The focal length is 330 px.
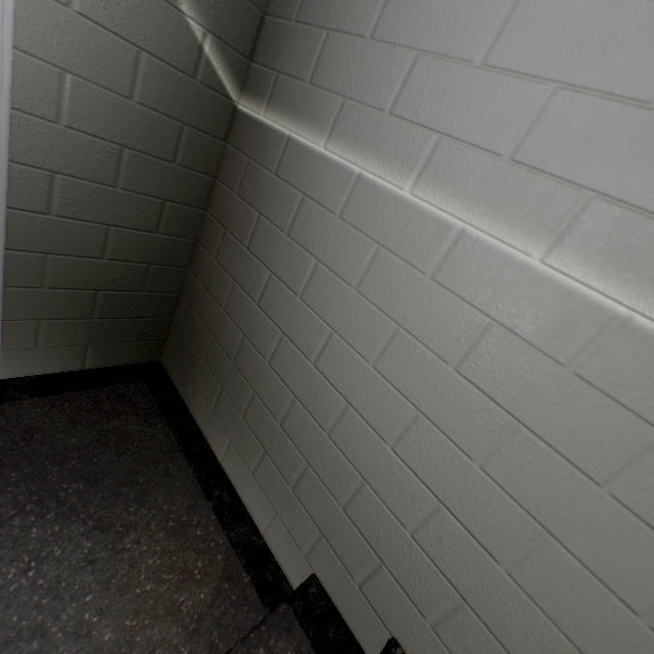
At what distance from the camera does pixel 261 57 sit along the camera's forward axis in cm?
135

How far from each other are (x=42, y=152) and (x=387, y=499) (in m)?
1.67

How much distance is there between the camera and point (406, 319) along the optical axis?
3.22ft

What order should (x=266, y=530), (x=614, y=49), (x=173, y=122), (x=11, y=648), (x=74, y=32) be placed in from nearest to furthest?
(x=614, y=49) → (x=11, y=648) → (x=74, y=32) → (x=173, y=122) → (x=266, y=530)

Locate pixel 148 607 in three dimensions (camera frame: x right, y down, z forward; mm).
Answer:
(-605, 952, 1109)

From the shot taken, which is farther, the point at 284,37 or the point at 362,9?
the point at 284,37

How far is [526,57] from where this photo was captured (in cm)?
76

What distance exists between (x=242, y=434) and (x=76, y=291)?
3.31ft

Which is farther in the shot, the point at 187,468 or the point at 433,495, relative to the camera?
the point at 187,468

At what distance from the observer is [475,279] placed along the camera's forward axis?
0.85 meters

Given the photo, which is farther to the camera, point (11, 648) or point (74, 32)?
point (74, 32)

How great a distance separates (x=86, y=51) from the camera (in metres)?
1.07

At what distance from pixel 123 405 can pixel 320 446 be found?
44.7 inches

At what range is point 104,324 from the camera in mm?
1685

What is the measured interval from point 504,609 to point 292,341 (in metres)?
1.00

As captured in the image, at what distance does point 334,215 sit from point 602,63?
28.7 inches

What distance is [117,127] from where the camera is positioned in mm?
1236

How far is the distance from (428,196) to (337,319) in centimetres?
48

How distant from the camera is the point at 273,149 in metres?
1.32

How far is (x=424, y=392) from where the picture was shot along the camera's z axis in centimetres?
95

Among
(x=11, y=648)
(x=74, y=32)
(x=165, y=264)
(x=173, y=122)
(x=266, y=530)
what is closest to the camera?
(x=11, y=648)

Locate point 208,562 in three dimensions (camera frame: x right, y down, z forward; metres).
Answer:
(-0.47, 0.93, 1.29)

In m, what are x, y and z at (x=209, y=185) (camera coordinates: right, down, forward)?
(-0.57, -0.69, 1.60)
